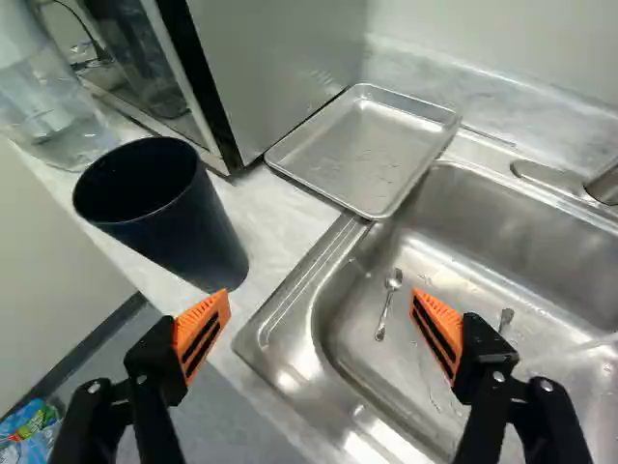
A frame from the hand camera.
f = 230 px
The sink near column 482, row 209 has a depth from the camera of forty-three centimetres.
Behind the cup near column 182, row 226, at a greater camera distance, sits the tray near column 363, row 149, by twenty-six centimetres.
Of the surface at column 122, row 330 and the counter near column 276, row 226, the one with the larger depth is the surface at column 122, row 330.
